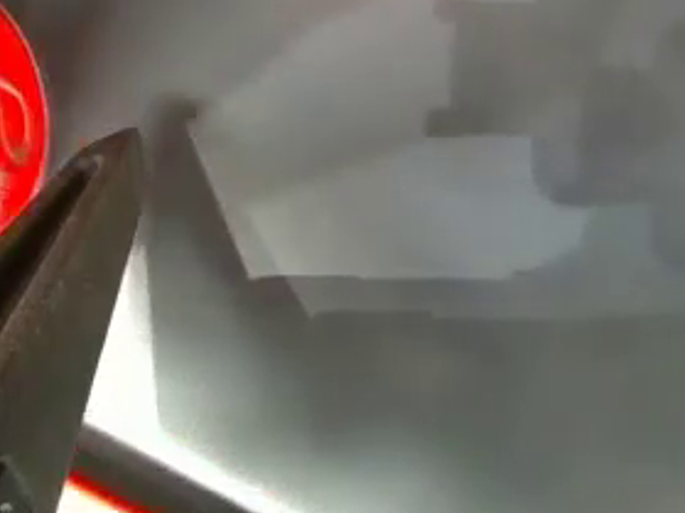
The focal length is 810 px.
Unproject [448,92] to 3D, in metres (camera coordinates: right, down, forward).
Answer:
(0.019, -0.029, 0.140)

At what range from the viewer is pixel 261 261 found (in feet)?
0.451

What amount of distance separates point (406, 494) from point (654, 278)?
0.056m

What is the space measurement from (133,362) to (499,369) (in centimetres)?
6.1

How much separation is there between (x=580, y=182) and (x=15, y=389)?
96mm

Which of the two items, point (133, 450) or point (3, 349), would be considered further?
point (133, 450)

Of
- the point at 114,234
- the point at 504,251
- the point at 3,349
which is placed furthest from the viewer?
the point at 504,251

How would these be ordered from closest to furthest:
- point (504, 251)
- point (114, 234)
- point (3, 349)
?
point (3, 349) → point (114, 234) → point (504, 251)

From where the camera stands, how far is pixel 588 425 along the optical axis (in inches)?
5.34

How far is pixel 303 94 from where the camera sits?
0.456 ft

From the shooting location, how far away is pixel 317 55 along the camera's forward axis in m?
0.140

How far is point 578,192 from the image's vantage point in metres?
0.139

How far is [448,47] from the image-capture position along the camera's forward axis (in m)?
0.140

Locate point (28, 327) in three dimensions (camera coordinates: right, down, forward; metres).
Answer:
(-0.033, 0.007, 0.088)

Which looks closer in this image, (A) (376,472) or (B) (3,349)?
(B) (3,349)

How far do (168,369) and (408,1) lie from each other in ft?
0.250

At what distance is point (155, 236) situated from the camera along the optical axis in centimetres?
14.0

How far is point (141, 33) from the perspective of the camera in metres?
0.140

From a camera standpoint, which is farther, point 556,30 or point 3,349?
point 556,30

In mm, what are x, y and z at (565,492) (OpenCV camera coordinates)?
(37, 39, 135)

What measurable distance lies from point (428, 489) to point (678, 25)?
93 mm

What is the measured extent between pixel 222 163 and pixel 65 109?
2.9 centimetres

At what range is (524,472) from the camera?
13.5cm
